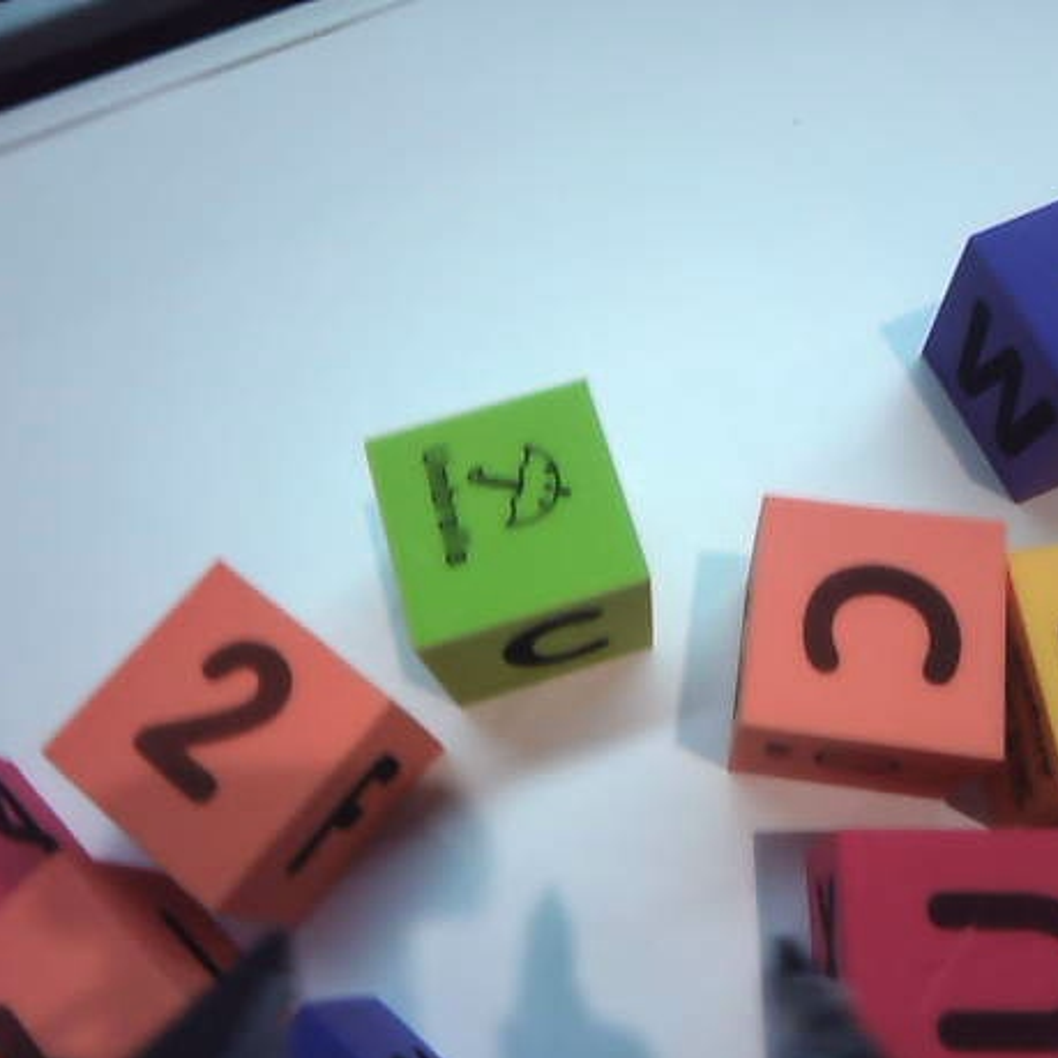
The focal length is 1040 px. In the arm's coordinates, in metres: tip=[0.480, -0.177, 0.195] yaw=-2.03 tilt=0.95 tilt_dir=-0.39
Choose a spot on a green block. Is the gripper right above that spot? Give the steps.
Green block: pixel (519, 558)
Where the gripper would land: (644, 1025)
Error right in the picture ≈ -0.023 m
Error up in the picture ≈ 0.087 m
Picture right, in the arm's axes = (cos(yaw), sin(yaw)) = (cos(-2.03), sin(-2.03)) = (-0.443, -0.896)
Picture up, in the arm's axes = (-sin(yaw), cos(yaw)) = (0.896, -0.443)
Move = error right * picture right + error up * picture up = -0.023 * (-0.443, -0.896) + 0.087 * (0.896, -0.443) = (0.088, -0.018) m
Target = tip + move = (0.480, -0.177) + (0.088, -0.018) = (0.568, -0.195) m
Distance to move = sqrt(0.088^2 + (-0.018)^2) = 0.090 m
Lined up (within 0.02 m)? 0.090 >= 0.02, so no
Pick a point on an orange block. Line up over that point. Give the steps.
Orange block: pixel (231, 747)
Where the gripper would land: (644, 1025)
Error right in the picture ≈ -0.078 m
Error up in the picture ≈ 0.046 m
Picture right, in the arm's axes = (cos(yaw), sin(yaw)) = (cos(-2.03), sin(-2.03)) = (-0.443, -0.896)
Picture up, in the arm's axes = (-sin(yaw), cos(yaw)) = (0.896, -0.443)
Move = error right * picture right + error up * picture up = -0.078 * (-0.443, -0.896) + 0.046 * (0.896, -0.443) = (0.076, 0.050) m
Target = tip + move = (0.480, -0.177) + (0.076, 0.050) = (0.556, -0.127) m
Distance to move = sqrt(0.076^2 + 0.050^2) = 0.091 m
Lined up before the move (within 0.02 m)? 0.091 >= 0.02, so no
